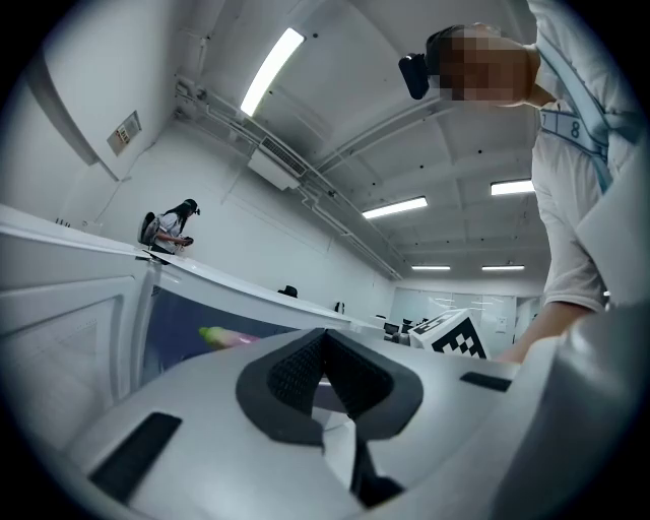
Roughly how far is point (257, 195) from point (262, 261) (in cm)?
139.5

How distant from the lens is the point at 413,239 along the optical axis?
4.825 meters

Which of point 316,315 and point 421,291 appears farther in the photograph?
point 421,291

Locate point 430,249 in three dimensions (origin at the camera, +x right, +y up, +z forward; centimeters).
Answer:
(368.7, 28.4, 477.6)

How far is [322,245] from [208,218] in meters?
2.683

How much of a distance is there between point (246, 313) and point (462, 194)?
13.718 feet

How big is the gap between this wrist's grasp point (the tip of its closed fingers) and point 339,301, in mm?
4468

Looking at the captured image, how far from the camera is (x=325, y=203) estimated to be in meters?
3.697

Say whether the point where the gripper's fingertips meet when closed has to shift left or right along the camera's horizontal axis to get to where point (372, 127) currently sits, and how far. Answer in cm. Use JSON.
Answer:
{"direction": "right", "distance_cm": 71.1}

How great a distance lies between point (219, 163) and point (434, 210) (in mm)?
4959

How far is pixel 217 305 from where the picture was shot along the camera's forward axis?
0.587 ft

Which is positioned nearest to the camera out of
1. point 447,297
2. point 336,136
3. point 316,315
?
point 316,315

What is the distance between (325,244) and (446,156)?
3332 millimetres

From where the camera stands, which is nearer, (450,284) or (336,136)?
(336,136)

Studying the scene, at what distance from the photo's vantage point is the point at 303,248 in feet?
12.018

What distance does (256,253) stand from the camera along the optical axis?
2.934 m

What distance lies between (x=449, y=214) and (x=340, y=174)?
9.681ft

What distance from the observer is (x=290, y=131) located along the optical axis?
2312 millimetres

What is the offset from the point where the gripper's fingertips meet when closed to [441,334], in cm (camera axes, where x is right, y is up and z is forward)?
(10.1, -1.9, 0.5)

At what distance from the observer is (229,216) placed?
101.24 inches

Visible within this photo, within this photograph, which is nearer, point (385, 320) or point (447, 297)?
point (385, 320)

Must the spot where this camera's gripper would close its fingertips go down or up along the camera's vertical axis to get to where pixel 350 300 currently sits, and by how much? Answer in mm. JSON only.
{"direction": "down", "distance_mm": 1302}

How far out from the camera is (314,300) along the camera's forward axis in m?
3.812

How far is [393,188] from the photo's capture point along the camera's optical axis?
317.0cm

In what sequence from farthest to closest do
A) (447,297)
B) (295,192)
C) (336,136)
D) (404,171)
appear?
(447,297)
(295,192)
(404,171)
(336,136)

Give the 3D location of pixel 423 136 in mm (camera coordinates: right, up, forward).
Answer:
(1582, 1960, 1842)

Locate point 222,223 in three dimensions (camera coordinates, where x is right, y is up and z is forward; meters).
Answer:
(-1.896, 0.622, 2.502)
